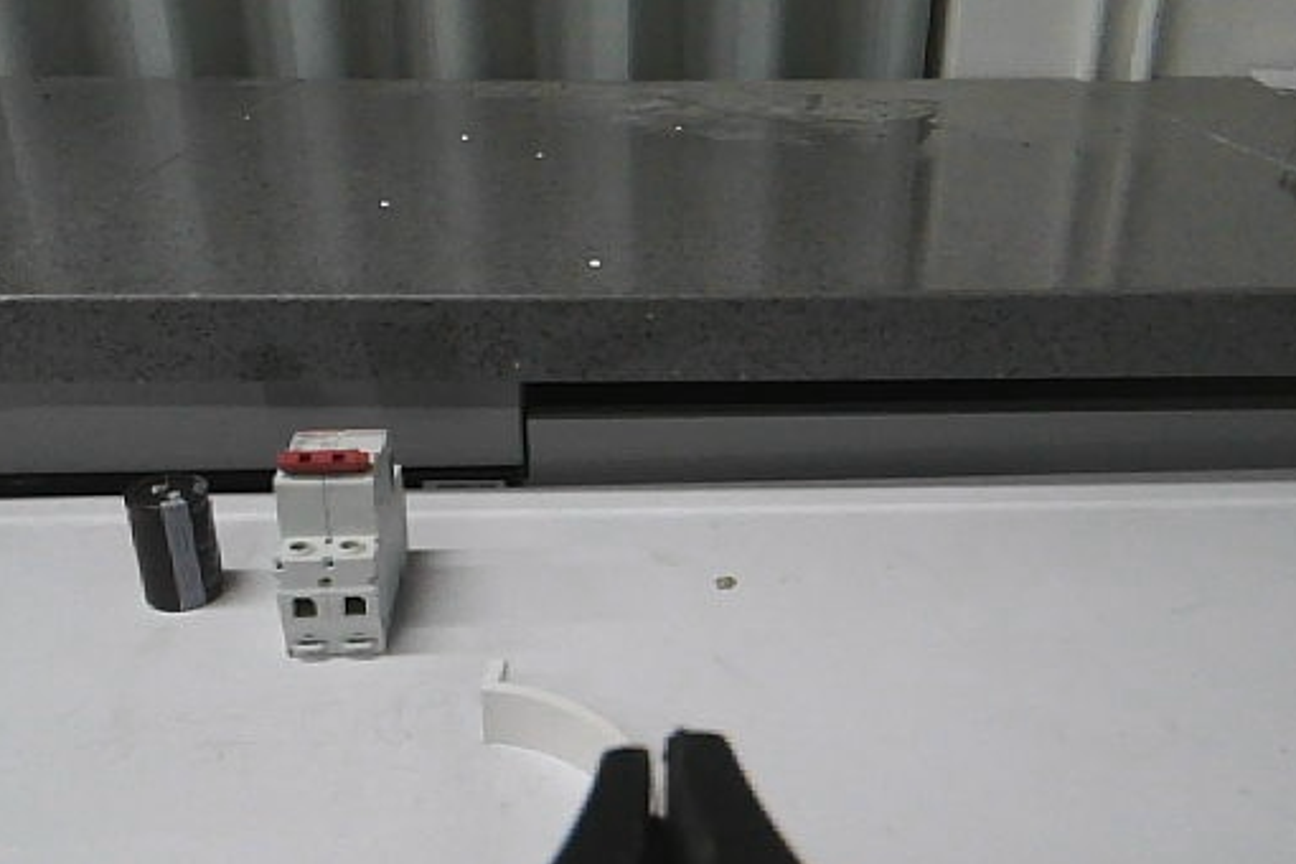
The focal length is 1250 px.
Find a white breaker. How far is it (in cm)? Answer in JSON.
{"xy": [339, 481], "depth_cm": 43.6}
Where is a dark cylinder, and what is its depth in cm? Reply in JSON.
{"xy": [168, 506], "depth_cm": 46.5}
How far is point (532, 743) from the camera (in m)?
0.410
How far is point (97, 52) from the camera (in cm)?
110.0
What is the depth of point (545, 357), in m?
0.531
